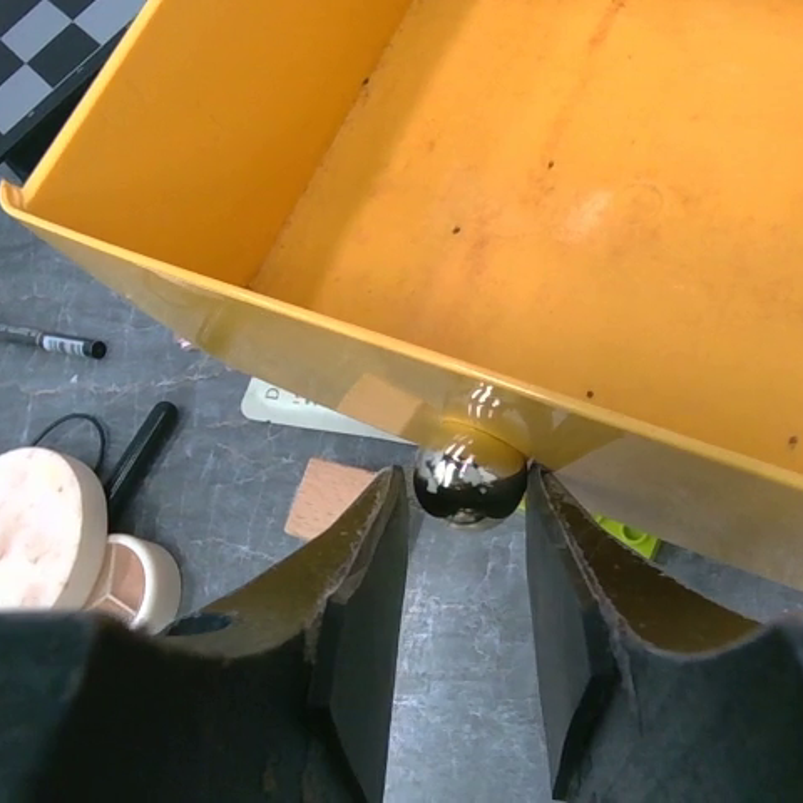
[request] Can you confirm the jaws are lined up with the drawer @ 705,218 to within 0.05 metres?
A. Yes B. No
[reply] B
